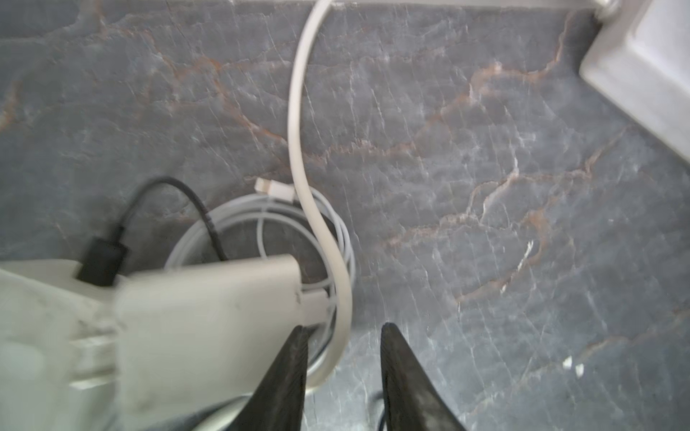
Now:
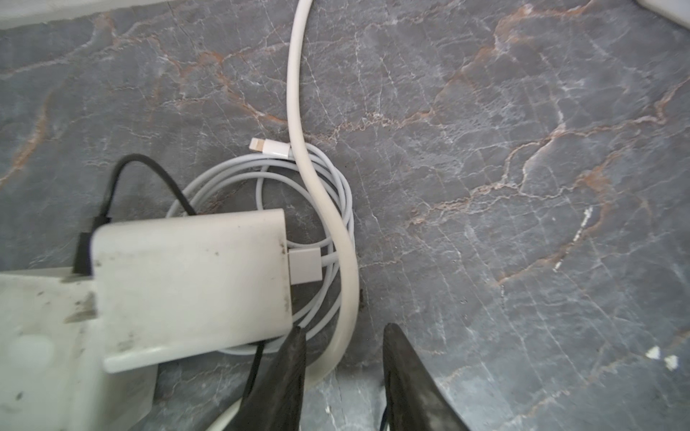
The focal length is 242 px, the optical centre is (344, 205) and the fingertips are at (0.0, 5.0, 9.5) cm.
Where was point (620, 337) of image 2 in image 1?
[545, 349]
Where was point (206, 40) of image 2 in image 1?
[204, 45]
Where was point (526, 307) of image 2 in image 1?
[477, 322]
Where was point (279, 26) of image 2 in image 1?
[279, 43]
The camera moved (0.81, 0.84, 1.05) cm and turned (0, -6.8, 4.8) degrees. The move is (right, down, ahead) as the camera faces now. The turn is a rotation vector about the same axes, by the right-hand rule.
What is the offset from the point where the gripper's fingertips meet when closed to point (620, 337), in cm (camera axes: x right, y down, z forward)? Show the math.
Same point in image 1: (545, 349)
Lens distortion: small
Corrected for the turn = (545, 349) rotated by (0, 6.8, -4.8) degrees = (613, 346)
Disparity in y = 346 - 337 = 9 px, too small to triangulate
Depth by eye ~ 10.5 cm
Right of the camera ~ 12.0 cm
Down from the camera ~ 5.4 cm
Offset = (right, down, depth) - fingertips = (12.0, 5.4, 10.5) - (0.0, 5.0, 9.5) = (12.0, 0.4, 1.0) cm
Would the fingertips close on that exact spot? no
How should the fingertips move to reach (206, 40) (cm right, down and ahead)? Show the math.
Same point in image 1: (204, 45)
Lens distortion: small
Corrected for the turn = (204, 45) rotated by (0, 6.8, -4.8) degrees = (228, 65)
Disparity in y = 65 - 40 = 25 px
Pixels from centre = 65 - 205 = -140 px
Depth = (focal length * move down - pixels from centre * move ahead) / disparity = (242 * 0.84 - (-140) * 1.05) / 25 = (203.28 - (-147)) / 25 = 350.28 / 25 = 14.0 cm
Right of the camera ~ -8.0 cm
Down from the camera ~ -9.0 cm
Offset = (right, down, depth) - fingertips = (-8.0, -9.0, 14.0) - (0.0, 5.0, 9.5) = (-8.0, -14.0, 4.5) cm
Would the fingertips close on that exact spot? no
